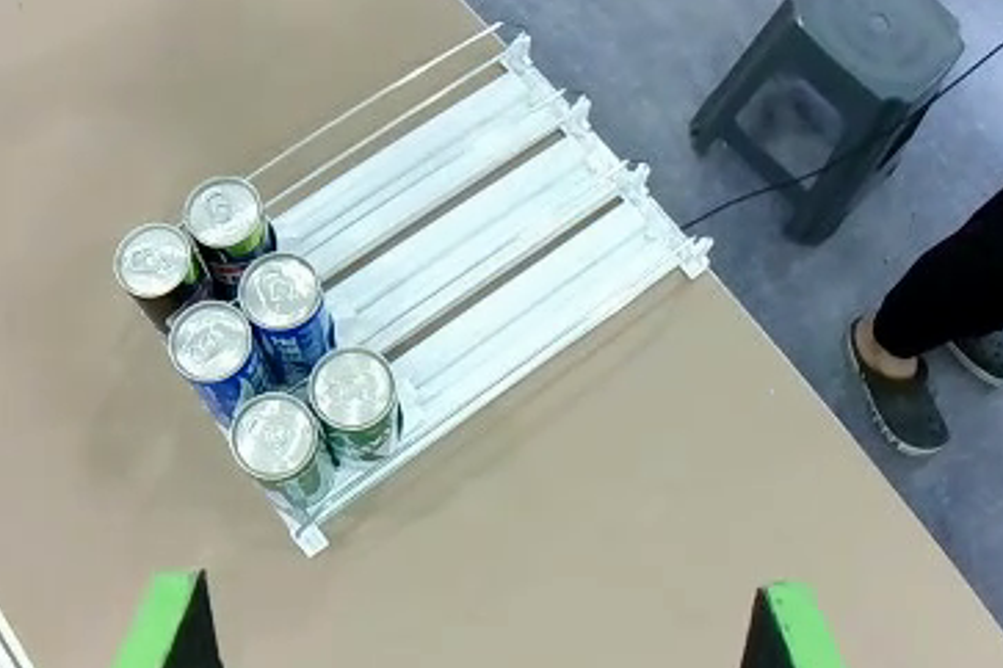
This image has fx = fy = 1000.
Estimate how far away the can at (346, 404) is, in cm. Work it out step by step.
Real size: about 5.2 cm
Endpoints: (310, 404), (399, 404)
Size in pixels = 399 - 310 = 89 px
Distance = focal length * real size / size in pixels = 1000 * 5.2 / 89 = 58.4 cm
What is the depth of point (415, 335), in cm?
74.0
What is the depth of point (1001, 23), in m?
1.980
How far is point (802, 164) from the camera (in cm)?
182.0
